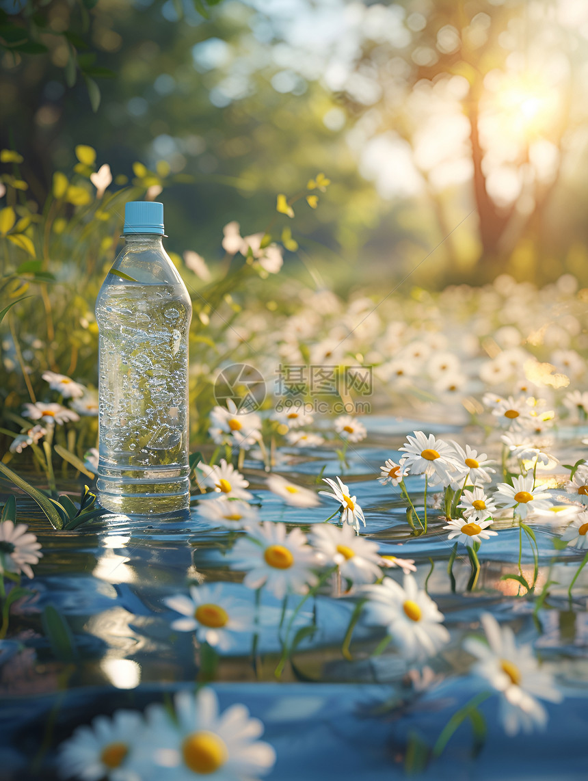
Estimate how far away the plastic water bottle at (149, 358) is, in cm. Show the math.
Edge pixels: (143, 201), (143, 514)
Physical size ≈ 24.5 cm
Apparent size = 514 - 201 = 313 px
Focal length ≈ 1100 px
Distance = focal length * physical size / apparent size = 1100 * 24.5 / 313 = 86.1 cm
